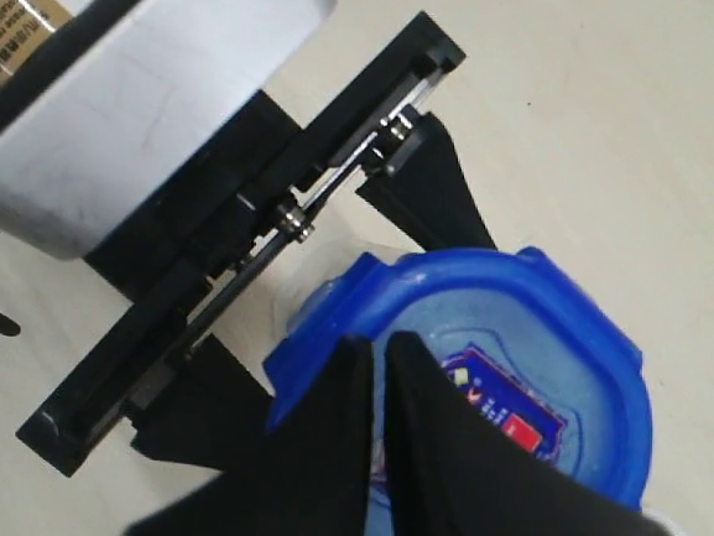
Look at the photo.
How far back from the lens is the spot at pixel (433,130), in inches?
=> 7.0 inches.
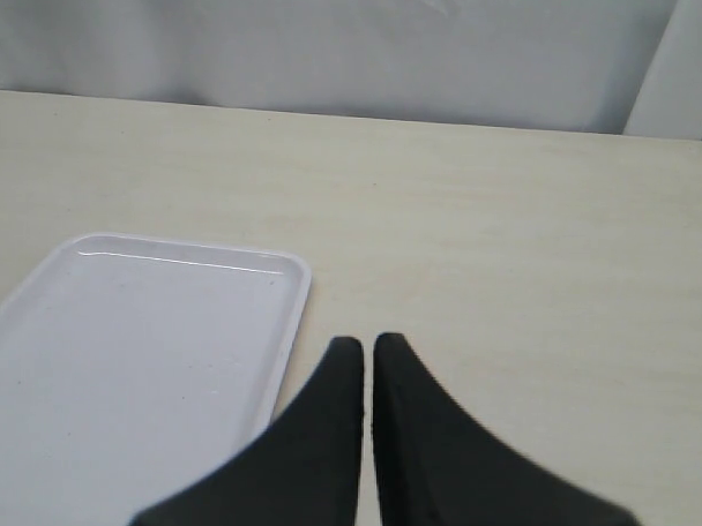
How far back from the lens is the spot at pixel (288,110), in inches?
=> 26.7 inches.
